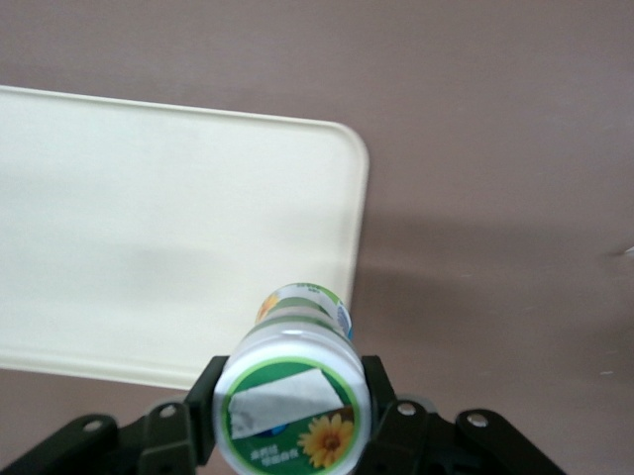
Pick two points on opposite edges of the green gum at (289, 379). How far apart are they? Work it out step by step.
Real span ~ 4.8 cm
Edges: (219, 379), (366, 379)
Apparent span = 366 - 219 = 147 px
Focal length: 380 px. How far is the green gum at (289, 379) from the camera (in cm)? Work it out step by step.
Depth = focal length * real span / apparent span = 380 * 4.8 / 147 = 12.4 cm
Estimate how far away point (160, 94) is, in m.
0.324
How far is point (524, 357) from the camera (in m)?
0.370
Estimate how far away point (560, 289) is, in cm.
35.2
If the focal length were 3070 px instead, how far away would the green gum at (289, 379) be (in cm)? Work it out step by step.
Depth = focal length * real span / apparent span = 3070 * 4.8 / 147 = 100.2 cm
